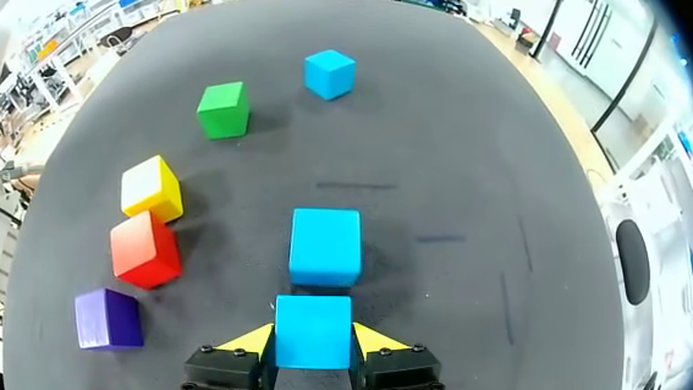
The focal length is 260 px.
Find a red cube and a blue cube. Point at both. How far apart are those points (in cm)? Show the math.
Red cube: pixel (144, 248), depth ≈ 10.6 cm
Blue cube: pixel (312, 328), depth ≈ 9.4 cm
Difference in the image plane ≈ 8.9 cm
Depth difference = 10.6 − 9.4 = 1.2 cm
Total distance = √(difference in the image plane² + depth difference²) = √(8.9² + 1.2²) = 9.0 cm
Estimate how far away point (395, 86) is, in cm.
20.5
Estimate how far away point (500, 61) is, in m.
0.269
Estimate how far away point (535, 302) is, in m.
0.127
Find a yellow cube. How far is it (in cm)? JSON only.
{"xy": [149, 183], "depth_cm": 12.2}
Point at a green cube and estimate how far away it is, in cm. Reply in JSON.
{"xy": [223, 110], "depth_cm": 15.1}
